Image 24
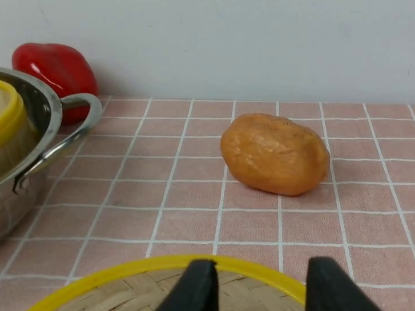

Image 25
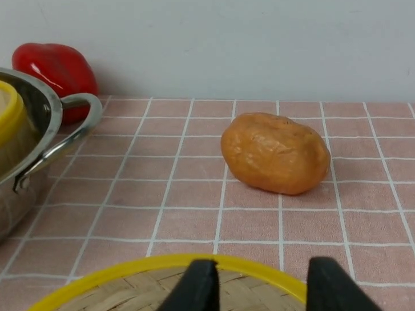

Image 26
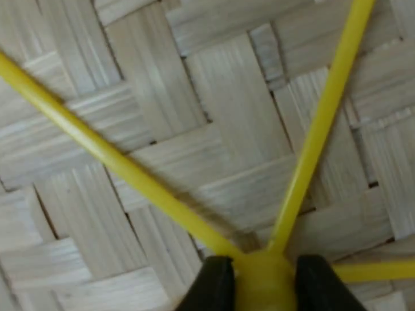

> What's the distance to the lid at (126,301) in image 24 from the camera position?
31.0 cm
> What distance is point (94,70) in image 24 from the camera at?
59.0 cm
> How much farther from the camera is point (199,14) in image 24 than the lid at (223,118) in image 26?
41.6 cm
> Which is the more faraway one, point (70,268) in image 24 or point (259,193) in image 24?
point (259,193) in image 24
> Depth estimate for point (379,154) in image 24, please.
47.0 cm
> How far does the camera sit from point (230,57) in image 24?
55.8 cm
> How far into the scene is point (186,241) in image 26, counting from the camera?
13.0 cm
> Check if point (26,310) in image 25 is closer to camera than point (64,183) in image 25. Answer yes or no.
yes
